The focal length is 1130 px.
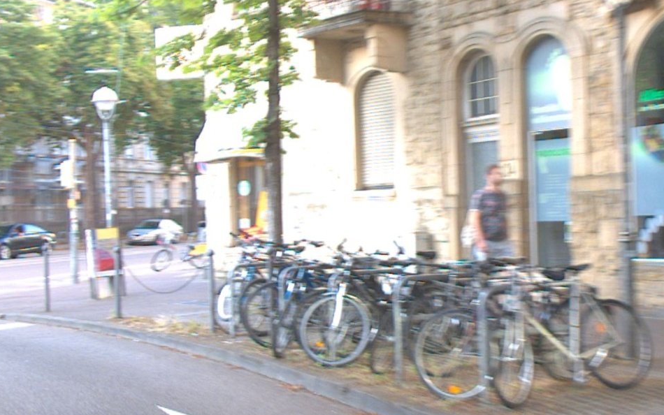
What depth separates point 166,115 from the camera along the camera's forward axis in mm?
65960

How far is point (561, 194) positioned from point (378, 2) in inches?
180

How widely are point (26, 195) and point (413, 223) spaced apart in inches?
2314

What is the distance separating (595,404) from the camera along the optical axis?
8239mm

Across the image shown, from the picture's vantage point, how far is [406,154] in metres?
19.2

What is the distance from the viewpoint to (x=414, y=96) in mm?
19000

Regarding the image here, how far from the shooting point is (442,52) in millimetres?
18391

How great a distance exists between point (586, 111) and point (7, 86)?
139 ft

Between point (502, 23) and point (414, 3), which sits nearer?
point (502, 23)

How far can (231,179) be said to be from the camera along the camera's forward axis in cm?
2341

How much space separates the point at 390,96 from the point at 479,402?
1181 cm

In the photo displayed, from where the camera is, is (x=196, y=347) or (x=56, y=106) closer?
(x=196, y=347)

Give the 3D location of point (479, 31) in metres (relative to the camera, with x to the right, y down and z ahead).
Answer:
(2.30, -2.63, 17.55)

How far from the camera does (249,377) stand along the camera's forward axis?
11.3 m

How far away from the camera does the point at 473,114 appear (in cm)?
1837

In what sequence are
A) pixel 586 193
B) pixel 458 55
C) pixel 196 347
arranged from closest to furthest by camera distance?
pixel 196 347
pixel 586 193
pixel 458 55

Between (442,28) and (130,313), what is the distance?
659cm

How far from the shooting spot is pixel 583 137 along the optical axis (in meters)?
15.6

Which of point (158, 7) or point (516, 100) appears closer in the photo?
point (516, 100)

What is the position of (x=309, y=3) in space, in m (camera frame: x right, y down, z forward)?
(-0.35, -3.13, 18.21)

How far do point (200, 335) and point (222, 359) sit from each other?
1627mm

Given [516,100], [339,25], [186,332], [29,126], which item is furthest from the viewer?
[29,126]

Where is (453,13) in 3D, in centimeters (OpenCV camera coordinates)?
(195, -298, 1811)
